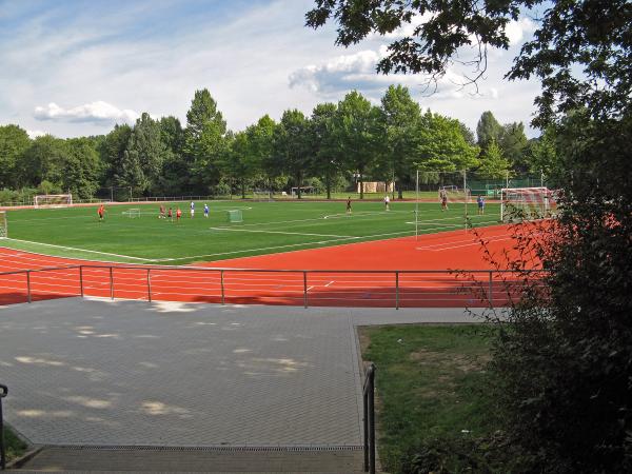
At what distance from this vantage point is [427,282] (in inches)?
821

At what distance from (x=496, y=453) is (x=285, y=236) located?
3322cm

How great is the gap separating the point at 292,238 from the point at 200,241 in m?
5.62

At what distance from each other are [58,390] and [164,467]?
13.2ft

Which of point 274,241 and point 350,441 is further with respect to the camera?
point 274,241

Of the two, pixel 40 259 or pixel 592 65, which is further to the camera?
pixel 40 259

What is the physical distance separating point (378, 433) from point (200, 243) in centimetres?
2793

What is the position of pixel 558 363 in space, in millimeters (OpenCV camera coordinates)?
(1847, 966, 4453)

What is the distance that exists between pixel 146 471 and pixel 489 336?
4.09m

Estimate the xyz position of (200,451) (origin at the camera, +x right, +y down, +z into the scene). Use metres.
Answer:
(-1.43, 2.66, 7.26)

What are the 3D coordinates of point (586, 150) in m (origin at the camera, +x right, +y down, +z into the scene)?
(2.53, -0.81, 5.49)

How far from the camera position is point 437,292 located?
19.0m

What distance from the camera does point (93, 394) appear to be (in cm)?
958

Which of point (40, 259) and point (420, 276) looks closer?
point (420, 276)

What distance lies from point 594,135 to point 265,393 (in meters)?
6.22

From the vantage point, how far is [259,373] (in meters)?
10.5

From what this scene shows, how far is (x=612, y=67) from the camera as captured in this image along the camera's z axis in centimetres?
962

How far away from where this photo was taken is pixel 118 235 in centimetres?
4112

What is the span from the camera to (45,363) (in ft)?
37.3

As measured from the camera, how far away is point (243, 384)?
32.4 feet

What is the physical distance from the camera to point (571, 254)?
4973mm

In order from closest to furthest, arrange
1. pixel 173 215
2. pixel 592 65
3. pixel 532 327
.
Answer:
pixel 532 327, pixel 592 65, pixel 173 215

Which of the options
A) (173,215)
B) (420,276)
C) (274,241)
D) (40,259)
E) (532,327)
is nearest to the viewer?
(532,327)
